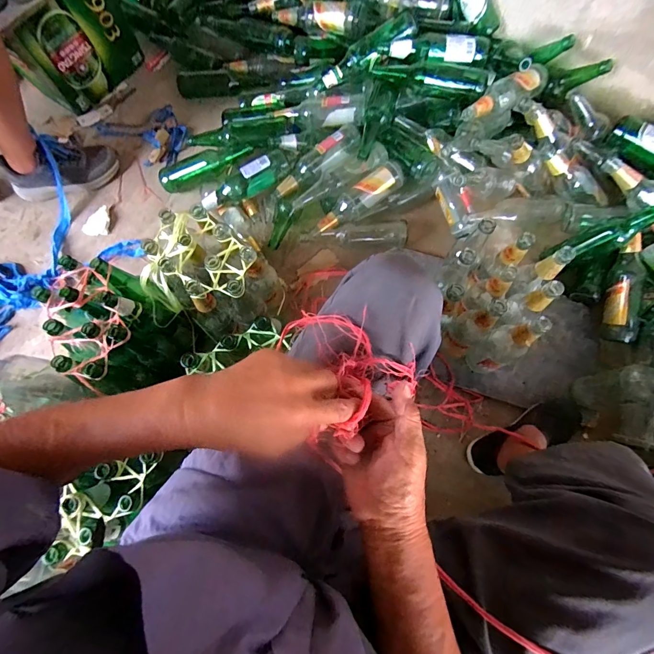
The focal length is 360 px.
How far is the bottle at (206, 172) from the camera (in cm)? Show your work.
Edge pixels: (161, 186), (252, 146)
Real span ~ 25.8 cm
Span in the image = sqrt((252 - 161)**2 + (186 - 146)**2) = 99 px
Distance from the camera = focal length * real span / span in the image = 360 * 25.8 / 99 = 93.8 cm
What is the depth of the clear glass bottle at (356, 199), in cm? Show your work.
Edge pixels: (311, 236), (402, 170)
Real span ~ 27.2 cm
Span in the image = sqrt((402 - 311)**2 + (236 - 170)**2) = 112 px
Distance from the camera = focal length * real span / span in the image = 360 * 27.2 / 112 = 87.4 cm
